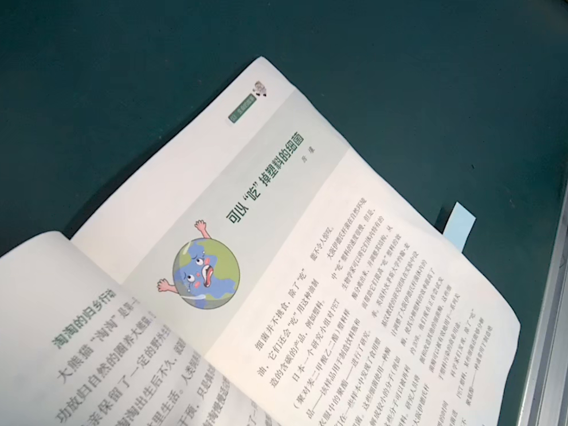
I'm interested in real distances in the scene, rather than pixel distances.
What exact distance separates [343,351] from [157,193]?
0.127 m

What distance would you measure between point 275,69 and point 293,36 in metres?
0.032

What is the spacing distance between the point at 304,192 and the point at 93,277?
0.412 ft

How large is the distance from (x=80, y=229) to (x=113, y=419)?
82 millimetres

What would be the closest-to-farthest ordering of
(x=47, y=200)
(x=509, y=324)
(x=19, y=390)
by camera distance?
(x=19, y=390) < (x=47, y=200) < (x=509, y=324)

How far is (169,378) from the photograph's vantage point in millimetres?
139

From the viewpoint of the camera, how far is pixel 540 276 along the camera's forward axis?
0.313 metres

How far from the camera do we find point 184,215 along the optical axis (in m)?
0.193

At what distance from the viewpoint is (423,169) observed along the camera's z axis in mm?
286

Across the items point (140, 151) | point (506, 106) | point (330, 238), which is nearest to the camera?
point (140, 151)

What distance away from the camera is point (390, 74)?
300 millimetres

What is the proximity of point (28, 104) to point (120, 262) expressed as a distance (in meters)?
0.084

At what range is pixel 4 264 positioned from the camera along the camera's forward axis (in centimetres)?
12.9

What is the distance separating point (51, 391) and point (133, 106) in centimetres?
13.5

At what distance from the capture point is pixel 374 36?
0.304m

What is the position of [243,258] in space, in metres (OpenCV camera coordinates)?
(-0.022, 0.023, 0.200)

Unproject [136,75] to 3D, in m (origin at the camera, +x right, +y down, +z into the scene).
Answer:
(-0.080, -0.068, 0.209)

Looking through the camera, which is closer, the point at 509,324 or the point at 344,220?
the point at 344,220

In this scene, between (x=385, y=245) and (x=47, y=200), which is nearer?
(x=47, y=200)

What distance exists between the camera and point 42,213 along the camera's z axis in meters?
0.170

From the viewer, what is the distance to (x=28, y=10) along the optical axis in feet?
0.638

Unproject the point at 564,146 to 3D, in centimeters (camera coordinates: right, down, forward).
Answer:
(26.5, -5.8, 38.1)

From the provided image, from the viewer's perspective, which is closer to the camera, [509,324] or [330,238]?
[330,238]
